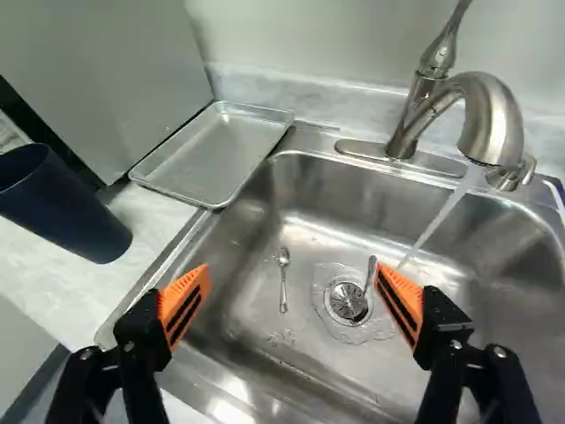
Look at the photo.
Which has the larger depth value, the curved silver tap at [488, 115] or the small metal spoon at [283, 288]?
I think the small metal spoon.

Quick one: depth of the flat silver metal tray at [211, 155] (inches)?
About 19.0 in.

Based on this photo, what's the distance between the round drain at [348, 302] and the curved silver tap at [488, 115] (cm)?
About 42.8 cm.

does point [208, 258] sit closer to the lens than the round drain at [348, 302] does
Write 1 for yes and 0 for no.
1

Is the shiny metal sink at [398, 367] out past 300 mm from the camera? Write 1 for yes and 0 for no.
1

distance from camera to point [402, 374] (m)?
Around 0.414 m.

